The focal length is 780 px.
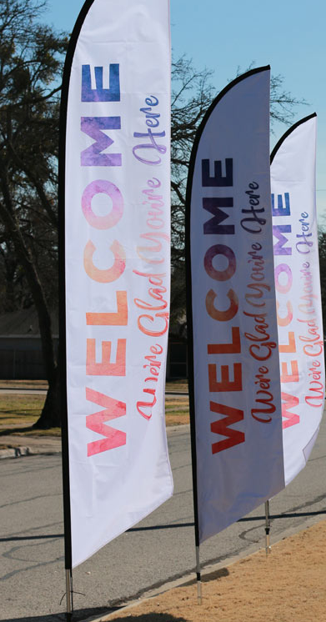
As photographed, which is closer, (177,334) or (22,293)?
(177,334)

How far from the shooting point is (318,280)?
883 centimetres

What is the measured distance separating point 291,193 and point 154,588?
4.45 metres

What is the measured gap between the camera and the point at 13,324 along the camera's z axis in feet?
194

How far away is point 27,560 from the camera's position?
7.70 metres

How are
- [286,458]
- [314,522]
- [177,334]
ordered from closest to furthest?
[286,458] < [314,522] < [177,334]

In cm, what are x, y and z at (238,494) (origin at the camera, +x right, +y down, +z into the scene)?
(60, 145, 621)

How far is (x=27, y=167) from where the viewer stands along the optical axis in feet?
74.5

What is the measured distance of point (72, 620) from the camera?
593cm

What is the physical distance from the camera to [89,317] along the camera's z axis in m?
4.97

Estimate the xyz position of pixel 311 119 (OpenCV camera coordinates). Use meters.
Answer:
(1.71, -2.21, 9.04)

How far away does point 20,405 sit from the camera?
29.5 m

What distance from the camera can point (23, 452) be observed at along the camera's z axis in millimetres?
16921

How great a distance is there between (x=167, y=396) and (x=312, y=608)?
33182 millimetres

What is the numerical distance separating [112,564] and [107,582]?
23.7 inches

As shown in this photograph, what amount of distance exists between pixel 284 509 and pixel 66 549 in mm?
6209

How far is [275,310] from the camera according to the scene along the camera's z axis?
6464 mm

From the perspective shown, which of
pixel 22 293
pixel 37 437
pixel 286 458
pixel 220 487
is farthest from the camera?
pixel 22 293

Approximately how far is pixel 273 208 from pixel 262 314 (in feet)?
8.23

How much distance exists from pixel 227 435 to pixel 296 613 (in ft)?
4.72

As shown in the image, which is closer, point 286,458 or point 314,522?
point 286,458

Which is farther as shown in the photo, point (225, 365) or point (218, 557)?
point (218, 557)

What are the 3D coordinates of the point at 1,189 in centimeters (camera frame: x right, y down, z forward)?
(-496, -372, 2407)
